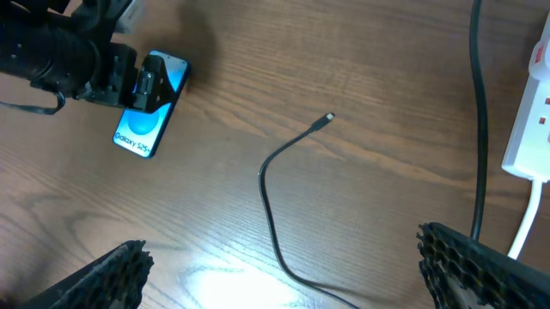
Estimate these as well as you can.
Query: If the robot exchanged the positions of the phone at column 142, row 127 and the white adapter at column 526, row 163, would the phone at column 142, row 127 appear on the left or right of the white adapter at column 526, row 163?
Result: Right.
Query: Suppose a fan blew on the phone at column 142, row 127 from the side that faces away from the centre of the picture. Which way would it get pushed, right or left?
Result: Right.
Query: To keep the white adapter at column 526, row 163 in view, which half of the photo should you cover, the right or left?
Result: Left.
